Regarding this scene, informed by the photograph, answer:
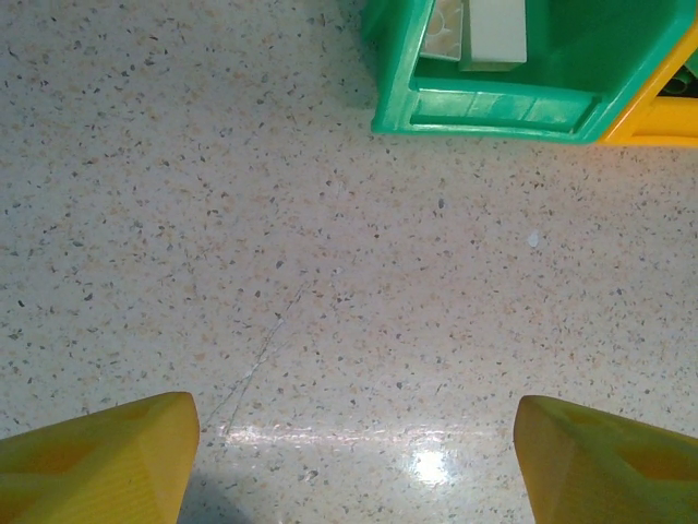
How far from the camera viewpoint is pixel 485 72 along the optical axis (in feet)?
0.76

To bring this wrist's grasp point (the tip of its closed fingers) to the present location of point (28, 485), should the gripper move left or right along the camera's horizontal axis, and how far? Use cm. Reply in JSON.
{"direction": "left", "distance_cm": 4.5}

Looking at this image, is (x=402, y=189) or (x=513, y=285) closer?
(x=402, y=189)

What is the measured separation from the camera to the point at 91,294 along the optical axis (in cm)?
20.1

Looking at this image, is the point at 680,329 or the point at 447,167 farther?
the point at 680,329

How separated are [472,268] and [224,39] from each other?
177 millimetres

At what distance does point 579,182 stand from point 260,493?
25.8 centimetres

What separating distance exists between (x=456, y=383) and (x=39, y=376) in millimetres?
217

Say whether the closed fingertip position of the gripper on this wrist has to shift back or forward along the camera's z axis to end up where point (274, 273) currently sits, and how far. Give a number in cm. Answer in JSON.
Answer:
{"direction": "forward", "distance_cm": 12.7}

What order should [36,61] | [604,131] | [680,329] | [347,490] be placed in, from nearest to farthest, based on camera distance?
[36,61] < [604,131] < [347,490] < [680,329]

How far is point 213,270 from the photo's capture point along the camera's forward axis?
21.3 centimetres

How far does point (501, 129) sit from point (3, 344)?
25.6cm

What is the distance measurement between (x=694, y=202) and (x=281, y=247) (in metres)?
0.27

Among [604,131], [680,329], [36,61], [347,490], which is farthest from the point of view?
[680,329]

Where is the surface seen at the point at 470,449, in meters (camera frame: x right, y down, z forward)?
(0.074, 0.114, 0.256)

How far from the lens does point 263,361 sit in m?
0.22

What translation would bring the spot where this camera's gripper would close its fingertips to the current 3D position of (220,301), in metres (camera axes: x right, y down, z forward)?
(-0.066, -0.014, 0.122)

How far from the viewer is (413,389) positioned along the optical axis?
24.4 cm

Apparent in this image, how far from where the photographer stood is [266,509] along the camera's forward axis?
23.0cm

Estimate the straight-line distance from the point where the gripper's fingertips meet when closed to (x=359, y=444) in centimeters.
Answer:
16.2

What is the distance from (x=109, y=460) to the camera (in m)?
0.06

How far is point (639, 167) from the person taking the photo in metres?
0.27

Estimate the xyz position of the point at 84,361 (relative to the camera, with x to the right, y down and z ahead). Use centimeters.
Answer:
(-12.8, 4.9, 20.3)

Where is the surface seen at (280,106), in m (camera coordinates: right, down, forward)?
(-0.034, -0.078, 0.213)

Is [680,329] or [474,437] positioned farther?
[680,329]

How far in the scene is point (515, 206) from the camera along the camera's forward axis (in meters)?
0.25
